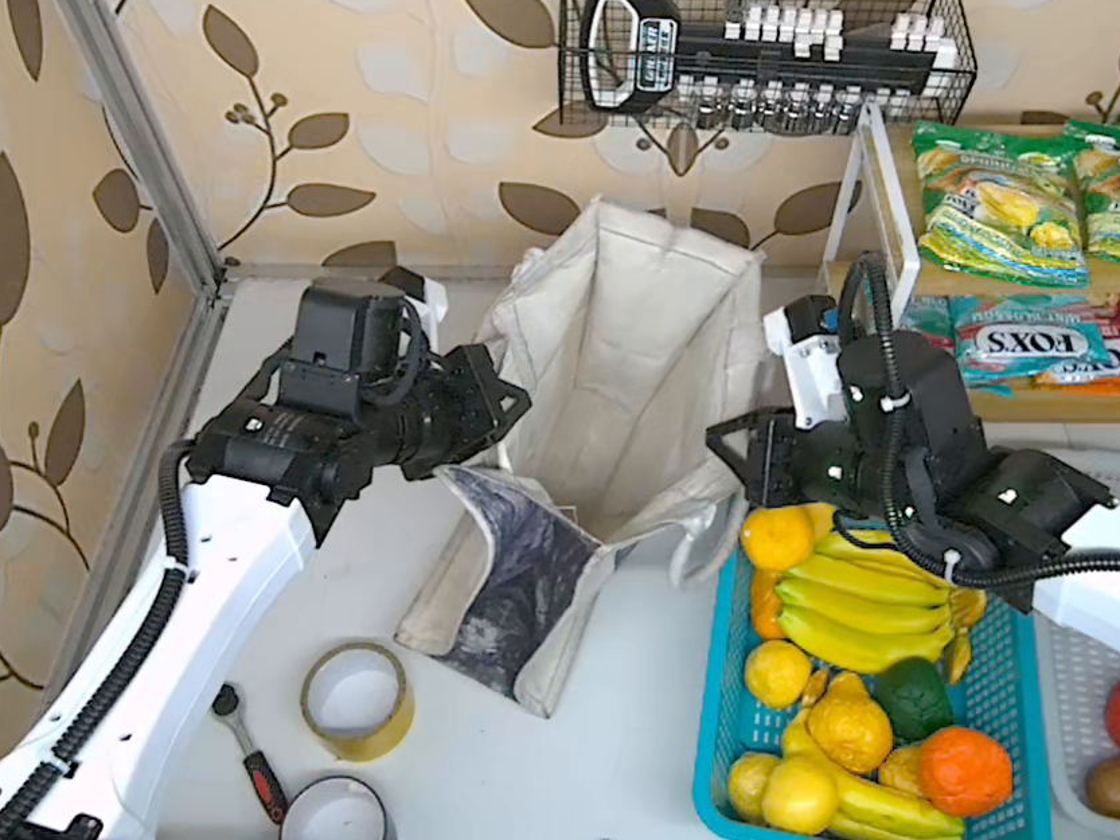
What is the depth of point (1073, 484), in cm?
56.0
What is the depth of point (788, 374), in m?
0.692
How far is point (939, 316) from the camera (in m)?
0.929
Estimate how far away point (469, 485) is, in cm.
70.7
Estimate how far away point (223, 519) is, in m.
0.503
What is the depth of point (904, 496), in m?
0.586
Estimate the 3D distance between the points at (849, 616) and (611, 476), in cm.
27.0
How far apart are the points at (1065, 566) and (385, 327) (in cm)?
40.8
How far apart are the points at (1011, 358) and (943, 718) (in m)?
0.317
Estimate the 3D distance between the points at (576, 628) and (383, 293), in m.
0.435
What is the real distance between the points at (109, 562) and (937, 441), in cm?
86.9
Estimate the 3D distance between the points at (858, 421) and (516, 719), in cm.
45.3
